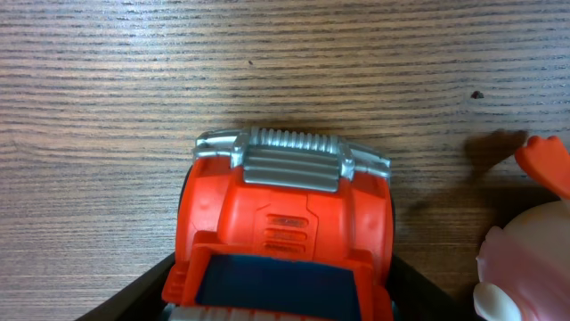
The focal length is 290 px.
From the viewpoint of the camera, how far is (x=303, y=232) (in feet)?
0.228

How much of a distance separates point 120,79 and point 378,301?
0.349ft

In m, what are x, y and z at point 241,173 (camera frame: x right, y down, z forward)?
(-0.011, 0.003, 0.073)

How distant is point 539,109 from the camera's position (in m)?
0.095

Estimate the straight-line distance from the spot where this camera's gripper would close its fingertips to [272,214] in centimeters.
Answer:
3.3

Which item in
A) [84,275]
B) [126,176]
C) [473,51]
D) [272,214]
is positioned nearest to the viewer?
[272,214]

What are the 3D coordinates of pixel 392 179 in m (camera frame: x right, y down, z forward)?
(0.040, 0.007, 0.108)

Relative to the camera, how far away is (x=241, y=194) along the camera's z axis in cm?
7.0

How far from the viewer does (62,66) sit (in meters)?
0.100

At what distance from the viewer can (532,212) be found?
99mm

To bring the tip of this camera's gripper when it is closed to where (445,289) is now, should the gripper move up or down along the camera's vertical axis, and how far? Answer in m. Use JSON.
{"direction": "down", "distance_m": 0.022}

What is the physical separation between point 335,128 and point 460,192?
0.054 m

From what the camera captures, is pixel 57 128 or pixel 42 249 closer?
pixel 57 128

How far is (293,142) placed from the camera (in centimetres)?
8.0

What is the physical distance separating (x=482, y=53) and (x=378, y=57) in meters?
0.032

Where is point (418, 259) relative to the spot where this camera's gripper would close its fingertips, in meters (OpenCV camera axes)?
(0.056, 0.007, 0.024)

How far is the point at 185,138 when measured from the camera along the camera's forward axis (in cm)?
10.7

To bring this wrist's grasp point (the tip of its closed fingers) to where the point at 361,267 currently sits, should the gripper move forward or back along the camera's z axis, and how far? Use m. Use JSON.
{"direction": "back", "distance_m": 0.026}

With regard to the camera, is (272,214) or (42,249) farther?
(42,249)

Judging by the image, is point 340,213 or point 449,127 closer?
point 340,213

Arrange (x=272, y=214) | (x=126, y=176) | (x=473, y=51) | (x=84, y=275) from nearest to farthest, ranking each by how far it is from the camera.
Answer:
1. (x=272, y=214)
2. (x=473, y=51)
3. (x=126, y=176)
4. (x=84, y=275)

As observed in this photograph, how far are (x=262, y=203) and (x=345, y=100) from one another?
4.9 centimetres

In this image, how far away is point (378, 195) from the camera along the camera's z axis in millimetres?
75

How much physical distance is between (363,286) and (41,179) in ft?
0.427

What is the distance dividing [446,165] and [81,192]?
144 millimetres

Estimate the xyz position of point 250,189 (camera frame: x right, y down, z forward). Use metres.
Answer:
(-0.009, 0.007, 0.070)

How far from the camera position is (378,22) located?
0.293ft
